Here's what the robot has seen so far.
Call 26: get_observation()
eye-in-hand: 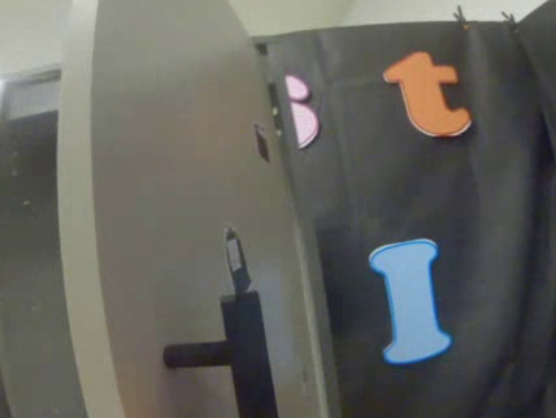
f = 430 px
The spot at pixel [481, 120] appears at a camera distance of 59.1 cm.
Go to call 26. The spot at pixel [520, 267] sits 51.7 cm from the camera.
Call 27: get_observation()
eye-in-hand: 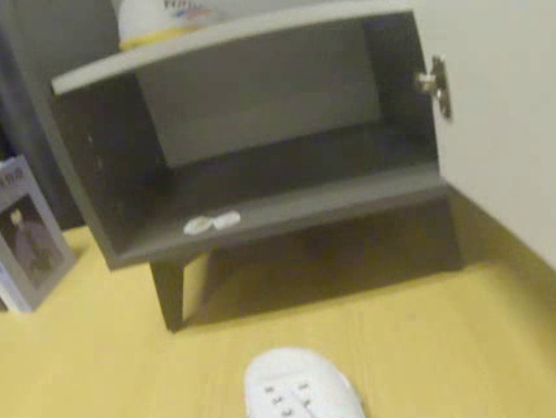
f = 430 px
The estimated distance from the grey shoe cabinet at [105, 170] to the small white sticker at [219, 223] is 13.1 cm.
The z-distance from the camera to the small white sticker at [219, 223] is 41.3 cm.
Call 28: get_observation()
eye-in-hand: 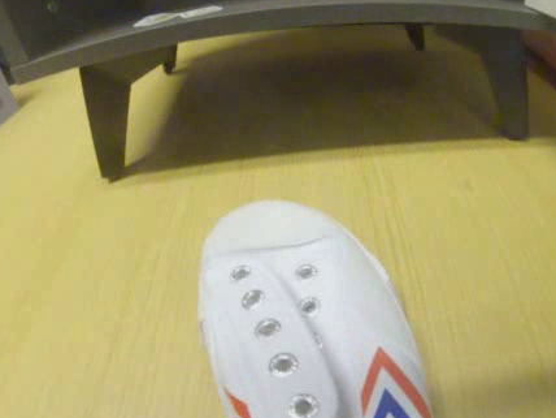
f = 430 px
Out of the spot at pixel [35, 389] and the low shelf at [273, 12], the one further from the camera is the low shelf at [273, 12].
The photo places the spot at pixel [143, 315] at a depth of 21.5 cm.
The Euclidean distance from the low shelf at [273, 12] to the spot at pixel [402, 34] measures 34.9 cm.
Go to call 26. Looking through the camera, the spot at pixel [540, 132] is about 56.8 cm away.
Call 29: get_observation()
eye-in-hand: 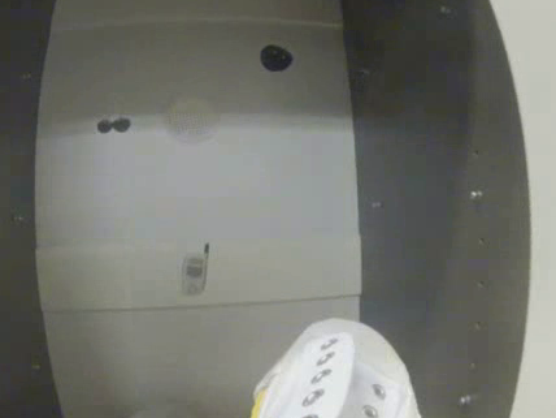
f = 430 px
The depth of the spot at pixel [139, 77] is 41.5 cm.
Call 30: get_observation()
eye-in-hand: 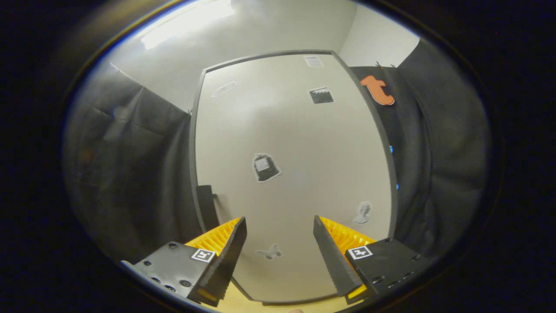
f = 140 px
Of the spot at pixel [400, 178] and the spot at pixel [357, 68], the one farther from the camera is the spot at pixel [357, 68].
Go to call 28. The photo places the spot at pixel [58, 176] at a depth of 33.5 cm.
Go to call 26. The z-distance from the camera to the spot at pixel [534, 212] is 53.4 cm.
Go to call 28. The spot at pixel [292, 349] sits 14.6 cm from the camera.
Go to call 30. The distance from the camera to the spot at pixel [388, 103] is 63.9 cm.
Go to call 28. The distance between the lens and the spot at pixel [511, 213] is 24.3 cm.
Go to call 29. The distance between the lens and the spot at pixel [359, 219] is 44.3 cm.
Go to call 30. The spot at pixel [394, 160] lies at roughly 64.2 cm from the camera.
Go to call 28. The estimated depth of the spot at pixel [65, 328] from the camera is 21.2 cm.
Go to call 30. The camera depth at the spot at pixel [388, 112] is 65.3 cm.
